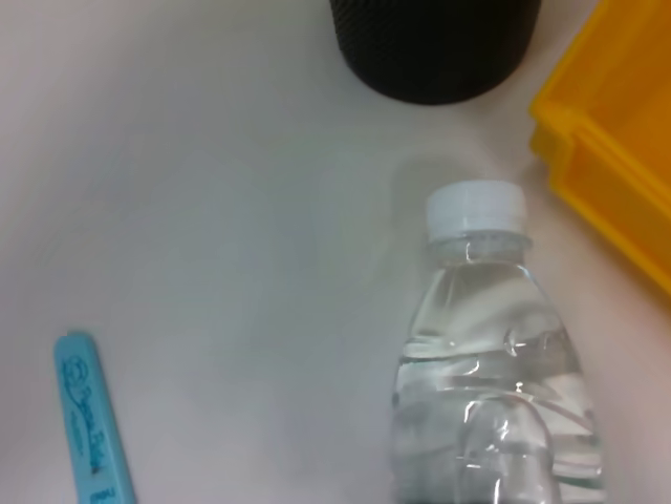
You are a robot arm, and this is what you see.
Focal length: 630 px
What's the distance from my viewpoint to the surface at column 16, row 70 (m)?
0.276

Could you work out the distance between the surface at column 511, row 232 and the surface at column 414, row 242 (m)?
0.046

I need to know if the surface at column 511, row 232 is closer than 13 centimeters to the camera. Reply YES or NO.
NO

